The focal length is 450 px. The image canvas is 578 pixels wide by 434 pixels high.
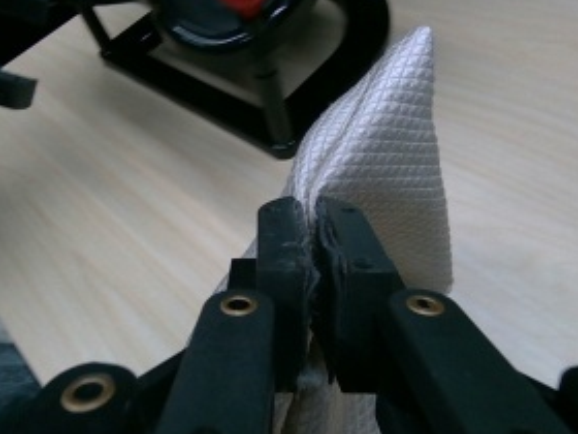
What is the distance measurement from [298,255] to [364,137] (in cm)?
5.1

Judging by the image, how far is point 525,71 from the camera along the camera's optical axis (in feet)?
1.164

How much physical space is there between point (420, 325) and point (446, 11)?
42.1cm

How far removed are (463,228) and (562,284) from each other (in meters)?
0.062

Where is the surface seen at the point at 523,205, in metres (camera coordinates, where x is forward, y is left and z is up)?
(0.292, -0.149, 0.007)

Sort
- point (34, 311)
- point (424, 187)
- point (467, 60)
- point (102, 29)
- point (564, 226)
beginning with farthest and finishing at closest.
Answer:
point (102, 29)
point (467, 60)
point (34, 311)
point (564, 226)
point (424, 187)

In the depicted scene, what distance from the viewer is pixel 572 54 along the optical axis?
35.6cm

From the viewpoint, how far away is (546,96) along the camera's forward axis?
338 mm

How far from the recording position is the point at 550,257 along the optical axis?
27.2 centimetres

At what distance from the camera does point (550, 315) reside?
0.254m

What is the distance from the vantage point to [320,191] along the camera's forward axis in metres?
0.115

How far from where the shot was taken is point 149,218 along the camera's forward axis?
13.35 inches

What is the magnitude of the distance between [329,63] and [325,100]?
44 mm

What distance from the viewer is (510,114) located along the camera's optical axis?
1.095 feet

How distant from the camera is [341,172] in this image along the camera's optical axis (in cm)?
11.8

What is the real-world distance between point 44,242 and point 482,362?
35.8 cm

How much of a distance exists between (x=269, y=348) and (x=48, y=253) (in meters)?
0.331

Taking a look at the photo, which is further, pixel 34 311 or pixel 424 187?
pixel 34 311

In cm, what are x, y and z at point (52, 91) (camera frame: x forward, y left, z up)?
(45.3, 24.7, 13.1)

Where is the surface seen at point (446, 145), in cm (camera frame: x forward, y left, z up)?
(32.8, -11.4, 5.2)

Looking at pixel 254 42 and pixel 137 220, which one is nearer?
pixel 254 42

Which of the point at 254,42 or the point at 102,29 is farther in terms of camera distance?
the point at 102,29

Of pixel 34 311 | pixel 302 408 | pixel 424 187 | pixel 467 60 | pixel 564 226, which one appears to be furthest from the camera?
pixel 467 60
